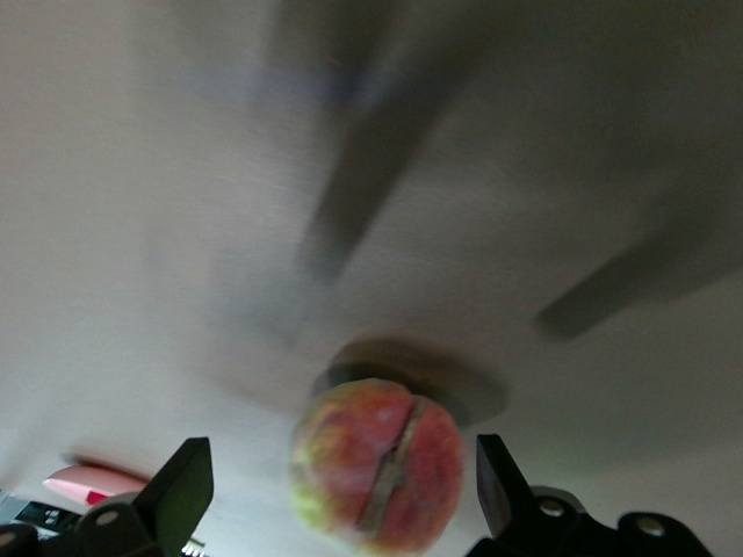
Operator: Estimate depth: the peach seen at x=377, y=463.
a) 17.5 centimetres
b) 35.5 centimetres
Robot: a)
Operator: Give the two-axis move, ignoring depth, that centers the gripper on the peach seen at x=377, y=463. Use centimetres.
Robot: Right by 1.2 centimetres and down by 1.3 centimetres
